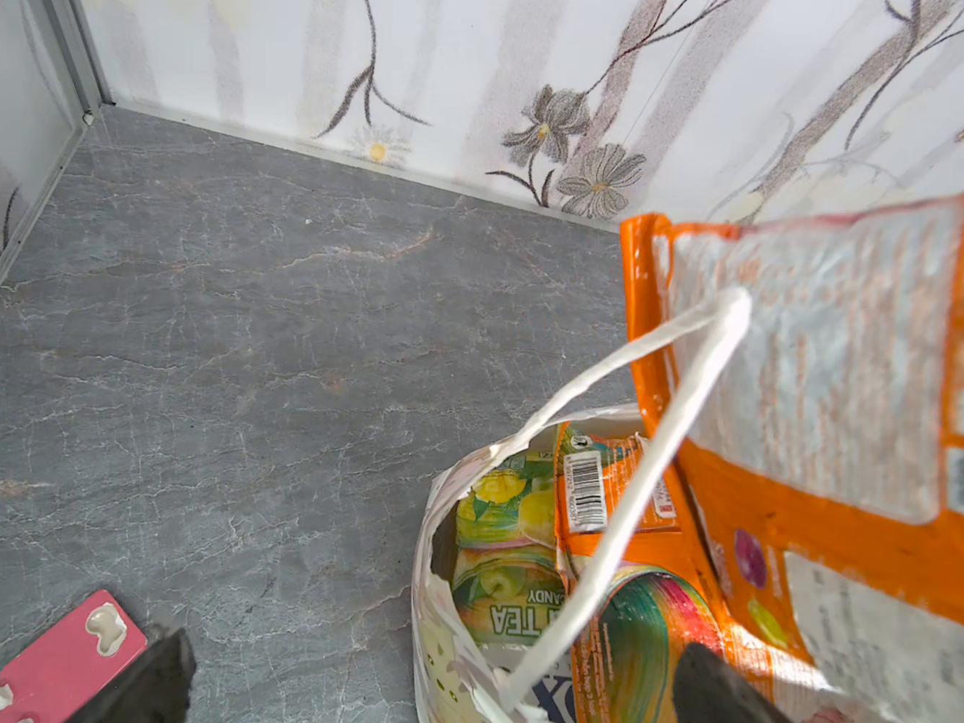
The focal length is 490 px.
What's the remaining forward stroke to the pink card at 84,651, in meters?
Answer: It's 0.143 m.
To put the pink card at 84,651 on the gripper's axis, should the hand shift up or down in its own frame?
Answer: You'd move down.
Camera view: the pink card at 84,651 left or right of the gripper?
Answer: It's left for the pink card at 84,651.
